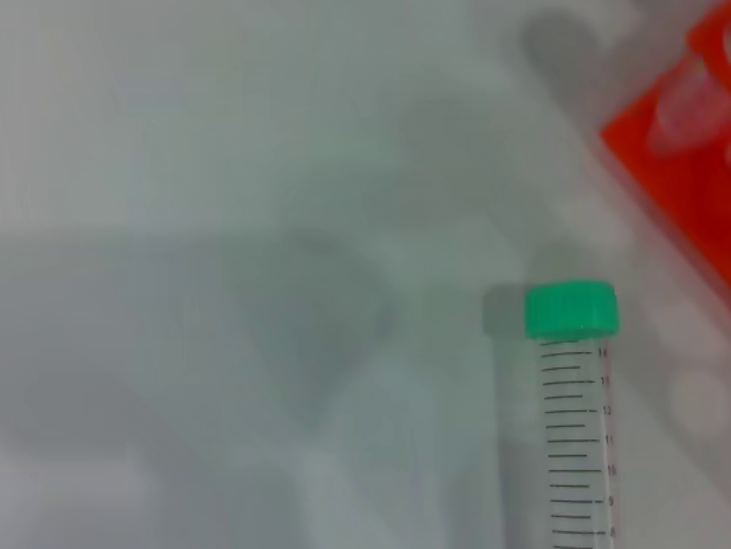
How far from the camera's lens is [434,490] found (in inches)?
7.90

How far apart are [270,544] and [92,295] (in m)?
0.071

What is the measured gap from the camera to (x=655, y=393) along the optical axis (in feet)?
0.706

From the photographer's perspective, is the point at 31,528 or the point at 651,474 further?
the point at 651,474

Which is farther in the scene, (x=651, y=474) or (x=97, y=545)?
(x=651, y=474)

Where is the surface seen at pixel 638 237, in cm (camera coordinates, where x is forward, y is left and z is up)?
(22.5, -7.3, 1.0)

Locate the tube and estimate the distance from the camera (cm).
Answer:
[571, 467], 20.6 cm

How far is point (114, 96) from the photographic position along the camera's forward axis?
213 millimetres

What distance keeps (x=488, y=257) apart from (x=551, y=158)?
0.034 meters

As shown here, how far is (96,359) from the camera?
196 millimetres

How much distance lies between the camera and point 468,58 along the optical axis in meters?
0.230

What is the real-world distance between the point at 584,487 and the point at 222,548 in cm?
8.7

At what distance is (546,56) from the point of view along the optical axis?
0.234 metres

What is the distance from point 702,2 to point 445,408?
0.143 metres

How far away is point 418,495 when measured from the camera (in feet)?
0.656

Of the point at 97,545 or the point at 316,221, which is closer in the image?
the point at 97,545

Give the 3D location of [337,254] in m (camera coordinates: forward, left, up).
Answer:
(0.211, 0.007, 0.005)

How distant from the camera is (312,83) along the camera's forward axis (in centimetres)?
22.2
